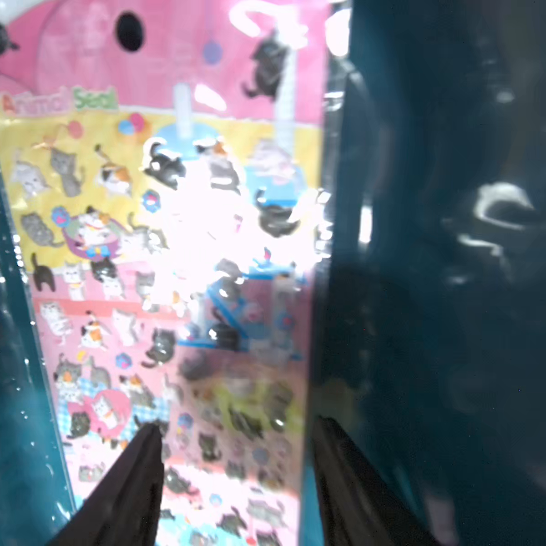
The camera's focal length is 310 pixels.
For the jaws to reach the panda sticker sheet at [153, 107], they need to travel 1.0 inches left, 3.4 inches up and 1.2 inches forward.
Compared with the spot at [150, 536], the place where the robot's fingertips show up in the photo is higher.
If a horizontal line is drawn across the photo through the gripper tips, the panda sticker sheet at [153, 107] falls above it.
